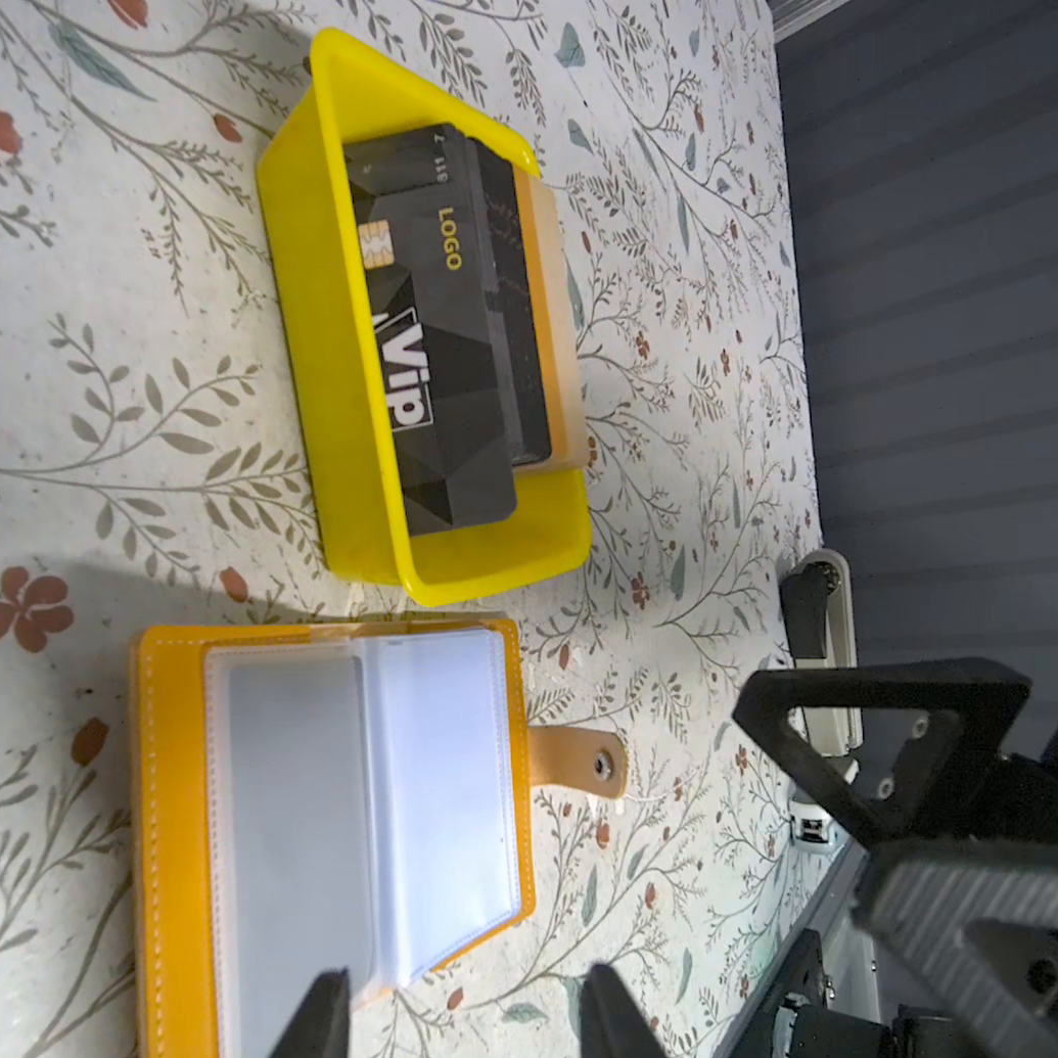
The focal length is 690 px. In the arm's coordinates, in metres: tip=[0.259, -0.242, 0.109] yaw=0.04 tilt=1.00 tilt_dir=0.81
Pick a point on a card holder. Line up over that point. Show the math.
Card holder: pixel (172, 903)
Where the gripper would land: (189, 921)
Error right in the picture ≈ -0.005 m
Error up in the picture ≈ 0.004 m
Picture right, in the arm's axes = (cos(yaw), sin(yaw)) = (cos(0.04), sin(0.04)) = (0.999, 0.040)
Picture up, in the arm's axes = (-sin(yaw), cos(yaw)) = (-0.040, 0.999)
Move = error right * picture right + error up * picture up = -0.005 * (0.999, 0.040) + 0.004 * (-0.040, 0.999) = (-0.005, 0.004) m
New position = tip + move = (0.259, -0.242) + (-0.005, 0.004) = (0.254, -0.238) m
Distance to move = sqrt((-0.005)^2 + 0.004^2) = 0.006 m
Lined up before moving (within 0.02 m)? 0.006 < 0.02, so yes
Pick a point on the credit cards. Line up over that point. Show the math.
Credit cards: pixel (438, 351)
Where the gripper would land: (189, 921)
Error right in the picture ≈ 0.055 m
Error up in the picture ≈ 0.134 m
Picture right, in the arm's axes = (cos(yaw), sin(yaw)) = (cos(0.04), sin(0.04)) = (0.999, 0.040)
Picture up, in the arm's axes = (-sin(yaw), cos(yaw)) = (-0.040, 0.999)
Move = error right * picture right + error up * picture up = 0.055 * (0.999, 0.040) + 0.134 * (-0.040, 0.999) = (0.050, 0.136) m
New position = tip + move = (0.259, -0.242) + (0.050, 0.136) = (0.309, -0.106) m
Distance to move = sqrt(0.050^2 + 0.136^2) = 0.145 m
Lined up before moving (within 0.02 m)? 0.145 >= 0.02, so no
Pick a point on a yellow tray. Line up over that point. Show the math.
Yellow tray: pixel (300, 318)
Where the gripper would land: (189, 921)
Error right in the picture ≈ 0.027 m
Error up in the picture ≈ 0.139 m
Picture right, in the arm's axes = (cos(yaw), sin(yaw)) = (cos(0.04), sin(0.04)) = (0.999, 0.040)
Picture up, in the arm's axes = (-sin(yaw), cos(yaw)) = (-0.040, 0.999)
Move = error right * picture right + error up * picture up = 0.027 * (0.999, 0.040) + 0.139 * (-0.040, 0.999) = (0.021, 0.140) m
New position = tip + move = (0.259, -0.242) + (0.021, 0.140) = (0.280, -0.102) m
Distance to move = sqrt(0.021^2 + 0.140^2) = 0.142 m
Lined up before moving (within 0.02 m)? 0.142 >= 0.02, so no
